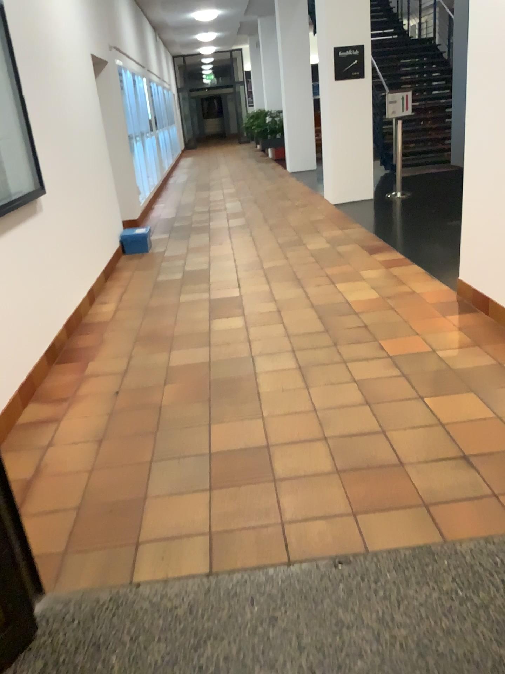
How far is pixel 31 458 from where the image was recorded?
99.9 inches

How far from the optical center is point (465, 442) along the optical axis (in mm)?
2283

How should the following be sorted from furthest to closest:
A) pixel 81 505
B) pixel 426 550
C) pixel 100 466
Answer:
pixel 100 466 > pixel 81 505 > pixel 426 550

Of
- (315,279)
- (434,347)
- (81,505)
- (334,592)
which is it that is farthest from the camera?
(315,279)

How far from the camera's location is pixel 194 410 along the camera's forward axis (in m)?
2.78

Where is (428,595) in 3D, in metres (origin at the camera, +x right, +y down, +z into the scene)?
(0.51, 0.76, 1.61)

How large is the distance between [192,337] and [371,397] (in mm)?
1415

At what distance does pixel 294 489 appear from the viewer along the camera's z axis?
83.0 inches

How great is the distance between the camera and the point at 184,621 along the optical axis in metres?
1.61

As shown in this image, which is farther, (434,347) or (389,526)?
(434,347)

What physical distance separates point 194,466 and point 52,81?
3398mm

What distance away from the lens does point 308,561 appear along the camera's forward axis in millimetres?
1781

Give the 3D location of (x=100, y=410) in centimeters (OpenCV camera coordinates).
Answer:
(-78, 42, 288)

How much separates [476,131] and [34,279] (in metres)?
2.80

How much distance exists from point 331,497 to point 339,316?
74.1 inches

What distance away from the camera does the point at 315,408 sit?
2.67 metres

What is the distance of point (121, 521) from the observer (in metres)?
2.05

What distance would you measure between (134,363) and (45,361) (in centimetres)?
58

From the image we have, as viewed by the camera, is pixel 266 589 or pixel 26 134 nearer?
pixel 266 589

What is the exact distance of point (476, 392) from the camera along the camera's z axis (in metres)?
2.63

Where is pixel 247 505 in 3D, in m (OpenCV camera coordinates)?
(-0.01, 0.64, 2.05)

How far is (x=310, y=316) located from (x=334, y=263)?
4.18ft

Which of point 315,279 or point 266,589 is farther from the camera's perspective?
point 315,279
